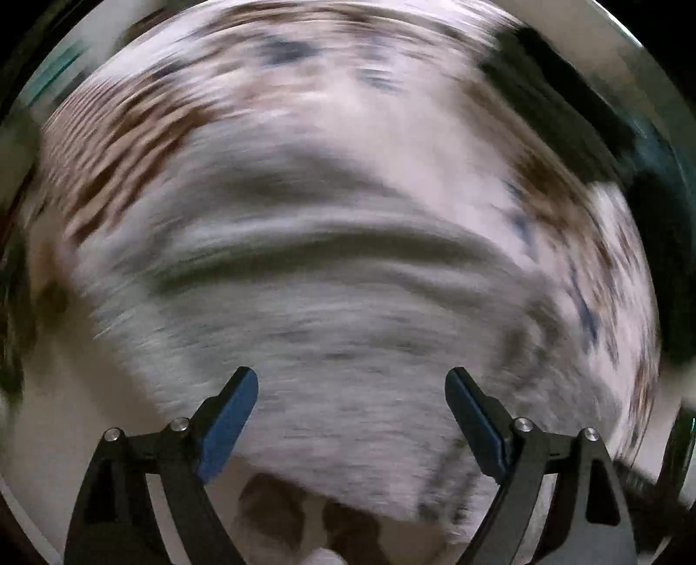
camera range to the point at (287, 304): 176 mm
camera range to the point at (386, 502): 192 mm
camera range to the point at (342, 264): 192 mm
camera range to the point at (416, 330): 202 mm
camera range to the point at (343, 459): 180 mm
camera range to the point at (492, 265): 225 mm
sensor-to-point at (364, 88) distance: 269 mm
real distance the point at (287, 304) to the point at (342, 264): 49 mm
